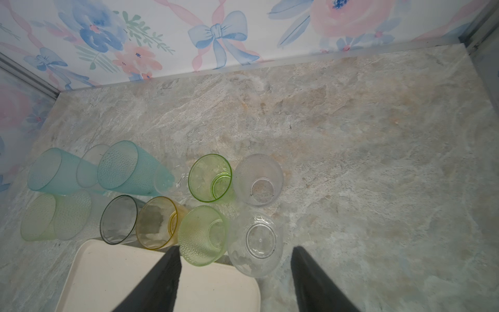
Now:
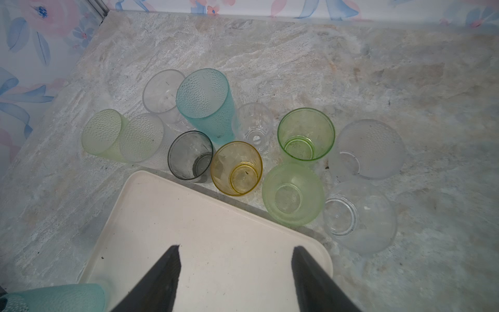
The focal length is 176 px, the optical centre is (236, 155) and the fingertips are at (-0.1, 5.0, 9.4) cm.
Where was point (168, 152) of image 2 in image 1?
[100, 220]
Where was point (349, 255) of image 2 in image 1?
[276, 274]
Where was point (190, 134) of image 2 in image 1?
[119, 199]
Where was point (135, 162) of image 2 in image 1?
[68, 238]
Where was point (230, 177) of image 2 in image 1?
[169, 226]
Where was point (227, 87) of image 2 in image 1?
[137, 153]
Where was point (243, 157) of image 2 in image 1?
[171, 207]
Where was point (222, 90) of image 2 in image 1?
[133, 158]
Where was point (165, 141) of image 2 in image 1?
[95, 212]
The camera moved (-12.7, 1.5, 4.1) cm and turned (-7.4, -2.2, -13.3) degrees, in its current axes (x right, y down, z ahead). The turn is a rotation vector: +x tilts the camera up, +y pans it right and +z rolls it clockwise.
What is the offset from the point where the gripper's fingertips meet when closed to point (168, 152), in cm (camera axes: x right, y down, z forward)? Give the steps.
Same point in image 1: (100, 220)
Lens distortion: small
Corrected for the turn = (100, 220) rotated by (7.4, 2.2, 13.3) degrees = (106, 164)
Disparity in x = 106 - 168 = -62 px
Pixels from centre = 106 - 236 = -130 px
Depth = (focal length * move right - pixels from centre * move ahead) / disparity = (176 * (-12.7) - (-130) * 4.1) / (-62) = (-2235.2 - (-533)) / (-62) = -1702.2 / (-62) = 27.5 cm
Right of the camera = (x - centre x) * depth / focal length = (168 - 236) * 27.5 / 176 = -10.6 cm
Down from the camera = (y - centre y) * depth / focal length = (152 - 155) * 27.5 / 176 = -0.5 cm
Offset = (right, down, depth) - fingertips = (-10.6, -0.5, 27.5) - (-0.1, 5.0, 9.4) = (-10.5, -5.5, 18.1) cm
Between the fingers? no
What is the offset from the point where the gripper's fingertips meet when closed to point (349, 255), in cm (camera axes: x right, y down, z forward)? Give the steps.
Same point in image 1: (276, 274)
Lens distortion: small
Corrected for the turn = (276, 274) rotated by (7.4, 2.2, 13.3) degrees = (256, 250)
Disparity in x = 256 - 349 = -93 px
Pixels from centre = 256 - 236 = 20 px
Depth = (focal length * move right - pixels from centre * move ahead) / disparity = (176 * (-12.7) - 20 * 4.1) / (-93) = (-2235.2 - 82) / (-93) = -2317.2 / (-93) = 24.9 cm
Right of the camera: about 16.2 cm
Down from the camera: about 13.3 cm
Offset = (right, down, depth) - fingertips = (16.2, 13.3, 24.9) - (-0.1, 5.0, 9.4) = (16.3, 8.3, 15.5) cm
Between the fingers? no
